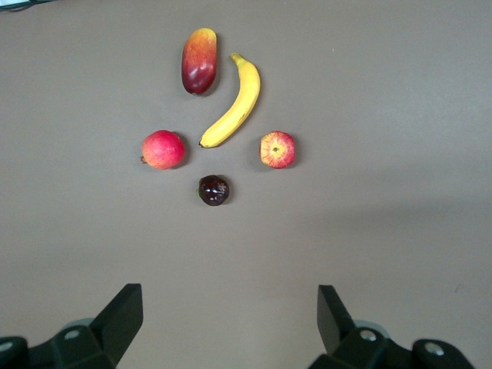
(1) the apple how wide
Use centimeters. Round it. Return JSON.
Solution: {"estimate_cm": 6}
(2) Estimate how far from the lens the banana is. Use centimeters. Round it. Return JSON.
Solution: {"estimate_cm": 56}
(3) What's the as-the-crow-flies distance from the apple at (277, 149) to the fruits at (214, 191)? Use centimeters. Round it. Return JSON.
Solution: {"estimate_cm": 14}
